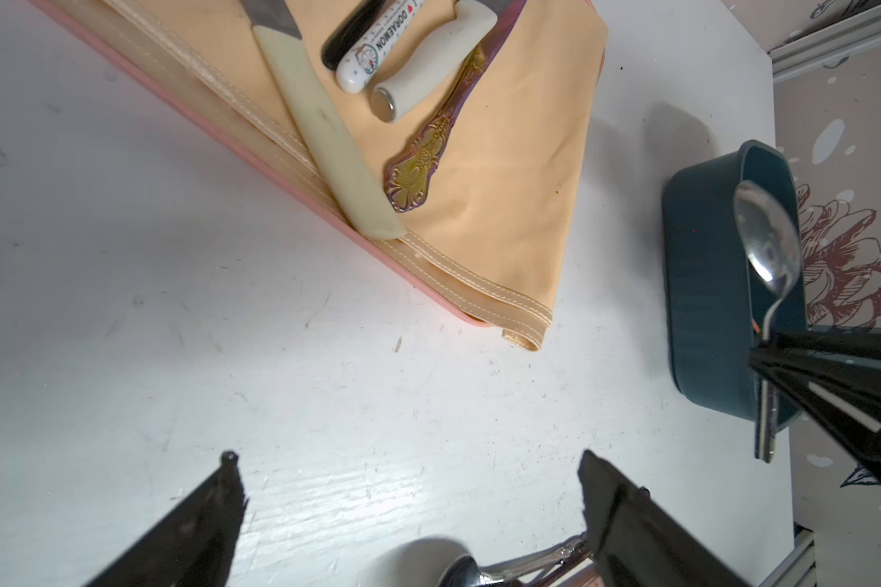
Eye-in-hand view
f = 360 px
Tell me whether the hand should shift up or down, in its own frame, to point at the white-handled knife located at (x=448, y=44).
Up
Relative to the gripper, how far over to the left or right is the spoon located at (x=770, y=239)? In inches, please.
11.1 inches right
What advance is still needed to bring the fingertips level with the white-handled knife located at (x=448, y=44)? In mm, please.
About 168 millimetres
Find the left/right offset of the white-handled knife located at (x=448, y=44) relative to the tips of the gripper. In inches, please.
0.8 inches right
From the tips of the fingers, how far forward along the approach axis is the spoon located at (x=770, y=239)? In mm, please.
About 201 millimetres
